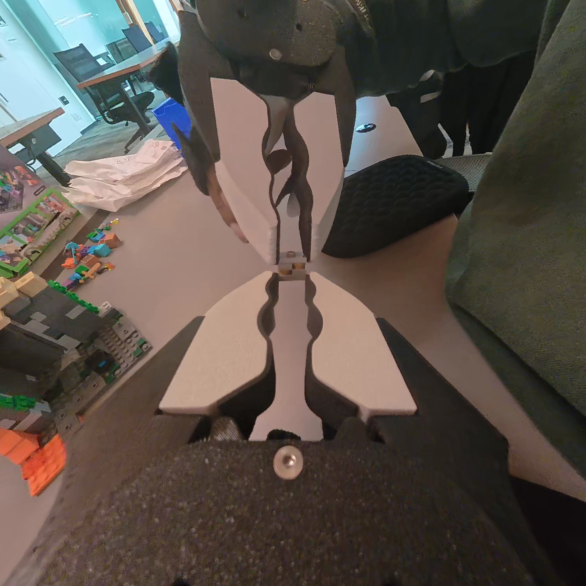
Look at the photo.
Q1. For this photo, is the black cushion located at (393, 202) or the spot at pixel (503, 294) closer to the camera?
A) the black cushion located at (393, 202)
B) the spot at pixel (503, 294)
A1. B

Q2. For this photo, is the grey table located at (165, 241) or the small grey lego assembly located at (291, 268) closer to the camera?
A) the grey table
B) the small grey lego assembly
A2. B

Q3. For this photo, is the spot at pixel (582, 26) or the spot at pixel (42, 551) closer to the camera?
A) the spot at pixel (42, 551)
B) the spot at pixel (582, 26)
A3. A

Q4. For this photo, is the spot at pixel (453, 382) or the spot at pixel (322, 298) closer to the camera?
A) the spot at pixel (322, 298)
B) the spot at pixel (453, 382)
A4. A

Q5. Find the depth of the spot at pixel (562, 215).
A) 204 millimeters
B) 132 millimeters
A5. B

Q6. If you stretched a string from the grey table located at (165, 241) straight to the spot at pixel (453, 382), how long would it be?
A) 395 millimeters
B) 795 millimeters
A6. A

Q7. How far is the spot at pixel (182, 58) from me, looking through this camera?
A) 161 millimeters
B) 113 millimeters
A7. B

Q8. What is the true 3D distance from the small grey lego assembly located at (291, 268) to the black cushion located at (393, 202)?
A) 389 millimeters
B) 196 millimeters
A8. B

